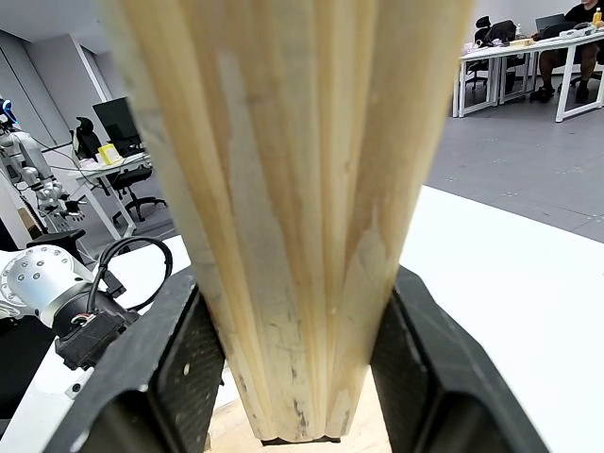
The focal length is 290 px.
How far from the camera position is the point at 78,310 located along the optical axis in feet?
0.81

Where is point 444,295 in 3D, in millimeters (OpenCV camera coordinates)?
(165, 57, 324)

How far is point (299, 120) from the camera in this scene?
4.7cm

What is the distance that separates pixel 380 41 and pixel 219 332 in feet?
0.22

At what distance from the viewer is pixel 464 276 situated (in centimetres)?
34.2

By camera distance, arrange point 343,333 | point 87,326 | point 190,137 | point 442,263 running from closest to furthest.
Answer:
point 190,137 < point 343,333 < point 87,326 < point 442,263

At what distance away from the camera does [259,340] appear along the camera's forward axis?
0.236 feet

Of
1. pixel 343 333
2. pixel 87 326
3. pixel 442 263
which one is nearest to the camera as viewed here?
pixel 343 333

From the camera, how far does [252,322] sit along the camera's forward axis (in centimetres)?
6.8

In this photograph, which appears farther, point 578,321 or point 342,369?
point 578,321

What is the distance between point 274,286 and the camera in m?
0.06

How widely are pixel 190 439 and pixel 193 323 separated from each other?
0.083 ft

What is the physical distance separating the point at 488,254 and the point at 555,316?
0.359ft

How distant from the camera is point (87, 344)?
20.4cm

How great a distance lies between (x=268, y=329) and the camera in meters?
0.07

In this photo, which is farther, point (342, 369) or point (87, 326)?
point (87, 326)

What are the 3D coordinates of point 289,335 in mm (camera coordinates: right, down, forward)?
(-2, 22, 71)

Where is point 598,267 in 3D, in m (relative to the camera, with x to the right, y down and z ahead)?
(0.321, 0.024, 0.303)

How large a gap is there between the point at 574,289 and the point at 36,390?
64.0 centimetres

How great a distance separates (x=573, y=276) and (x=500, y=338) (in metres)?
0.12

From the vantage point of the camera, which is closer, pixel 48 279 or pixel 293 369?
pixel 293 369

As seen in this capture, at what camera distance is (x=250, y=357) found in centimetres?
7.6

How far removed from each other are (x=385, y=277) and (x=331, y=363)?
0.03m
